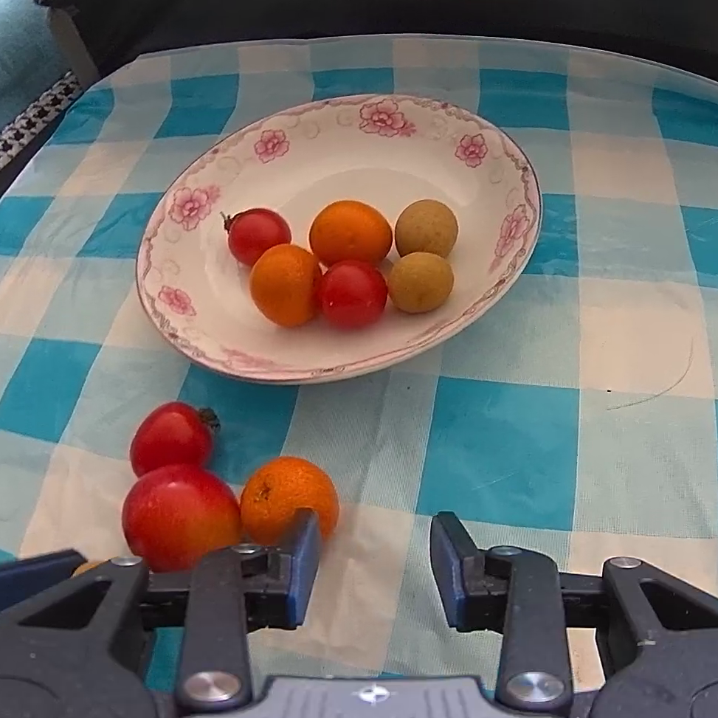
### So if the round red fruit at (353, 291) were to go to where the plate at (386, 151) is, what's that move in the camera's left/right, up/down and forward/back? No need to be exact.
Right: 0.01 metres; up: 0.09 metres; forward: 0.06 metres.

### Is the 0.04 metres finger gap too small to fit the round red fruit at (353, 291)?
Nope.

